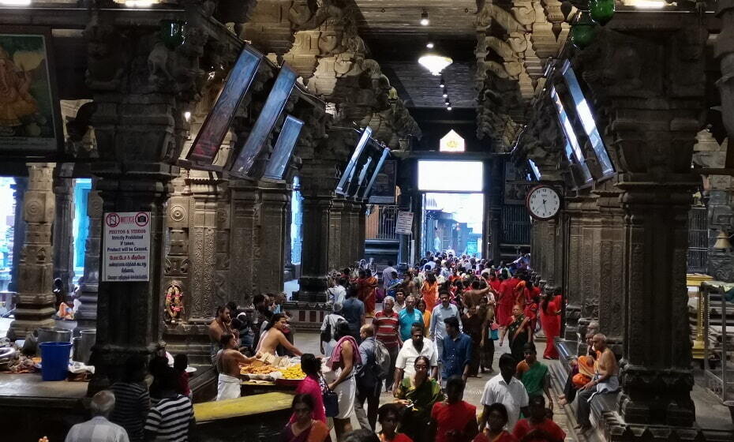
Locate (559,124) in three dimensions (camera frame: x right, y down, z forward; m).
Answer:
(2.86, -1.43, 11.98)

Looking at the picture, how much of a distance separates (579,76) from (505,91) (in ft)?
19.9

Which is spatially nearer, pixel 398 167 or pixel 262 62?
pixel 262 62

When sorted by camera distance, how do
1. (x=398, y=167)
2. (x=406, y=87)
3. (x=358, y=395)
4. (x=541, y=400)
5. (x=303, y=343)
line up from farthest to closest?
(x=398, y=167)
(x=406, y=87)
(x=303, y=343)
(x=358, y=395)
(x=541, y=400)

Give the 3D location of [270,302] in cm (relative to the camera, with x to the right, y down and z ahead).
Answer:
(-141, 119, 1177)

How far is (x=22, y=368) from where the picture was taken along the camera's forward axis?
847 centimetres

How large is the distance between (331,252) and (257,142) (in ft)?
30.0

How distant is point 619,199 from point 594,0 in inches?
78.7

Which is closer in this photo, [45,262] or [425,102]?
[45,262]

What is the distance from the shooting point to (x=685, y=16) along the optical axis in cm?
660

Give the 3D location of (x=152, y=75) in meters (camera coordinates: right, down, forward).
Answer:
(-1.87, -1.27, 7.05)

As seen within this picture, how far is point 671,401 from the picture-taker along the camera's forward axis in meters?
6.92

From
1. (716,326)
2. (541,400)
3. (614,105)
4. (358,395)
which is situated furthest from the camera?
(716,326)

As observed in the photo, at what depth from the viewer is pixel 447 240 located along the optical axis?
164 ft

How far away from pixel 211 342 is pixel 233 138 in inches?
106

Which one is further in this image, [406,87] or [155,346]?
[406,87]

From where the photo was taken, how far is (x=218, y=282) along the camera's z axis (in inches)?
433

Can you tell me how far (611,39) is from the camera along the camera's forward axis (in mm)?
6766

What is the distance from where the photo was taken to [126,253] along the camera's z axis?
7.14 metres

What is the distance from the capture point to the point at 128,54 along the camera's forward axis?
7156 mm

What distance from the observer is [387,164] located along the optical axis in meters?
28.8

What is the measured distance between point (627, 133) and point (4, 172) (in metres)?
7.02

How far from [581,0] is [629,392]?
11.1 ft
